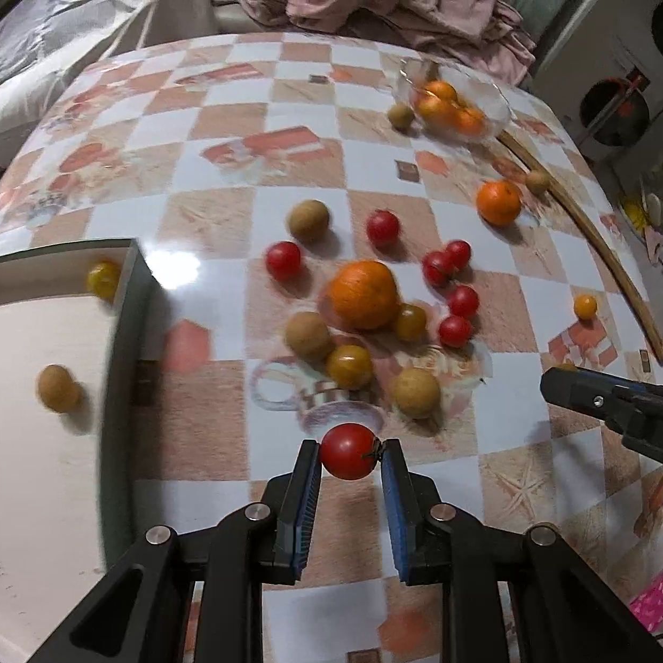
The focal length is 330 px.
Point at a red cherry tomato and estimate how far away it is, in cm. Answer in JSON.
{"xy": [349, 447], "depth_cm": 11.5}
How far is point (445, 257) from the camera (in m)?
0.193
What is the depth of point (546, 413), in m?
0.201
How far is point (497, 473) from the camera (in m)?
0.182
